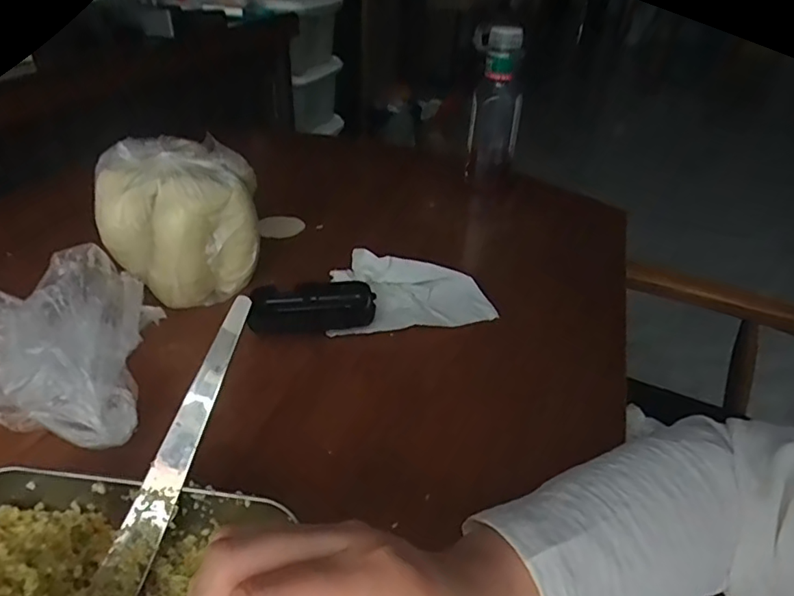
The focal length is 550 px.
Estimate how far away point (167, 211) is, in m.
0.467
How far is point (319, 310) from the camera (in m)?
0.482
